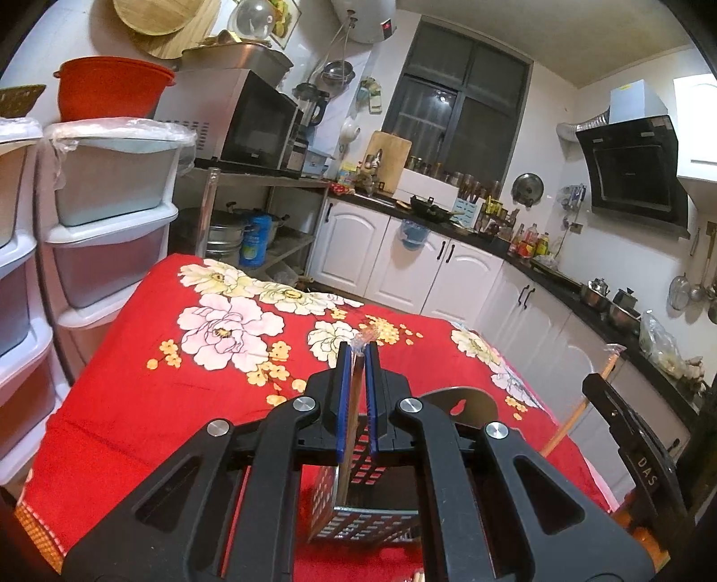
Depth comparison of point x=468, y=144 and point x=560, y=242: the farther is point x=468, y=144.
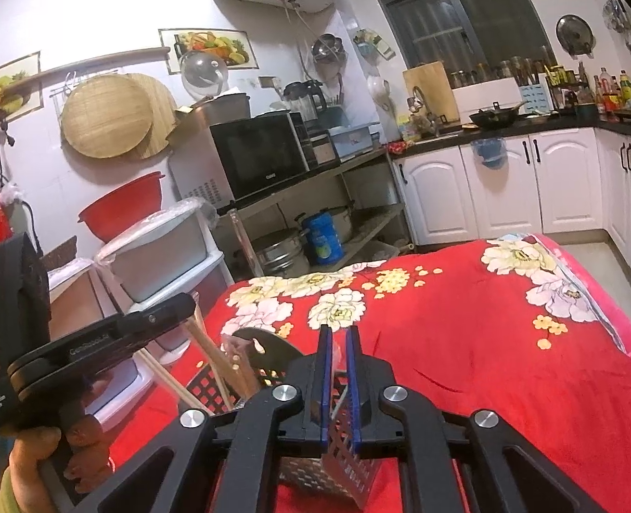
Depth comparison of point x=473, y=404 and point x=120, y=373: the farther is point x=120, y=373.
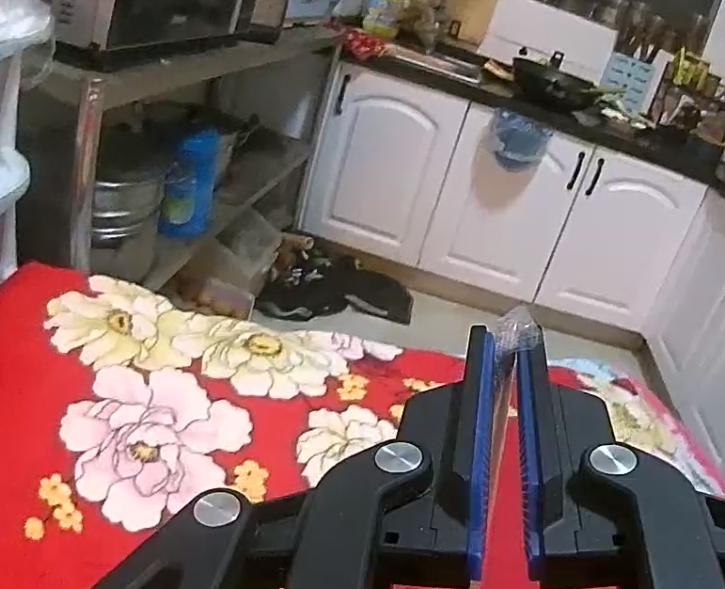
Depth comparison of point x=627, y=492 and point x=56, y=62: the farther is point x=56, y=62.
